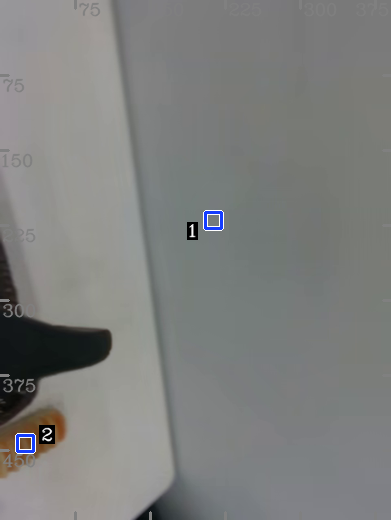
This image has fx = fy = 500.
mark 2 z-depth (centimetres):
63.5
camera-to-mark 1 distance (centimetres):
65.8
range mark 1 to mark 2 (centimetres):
37.2
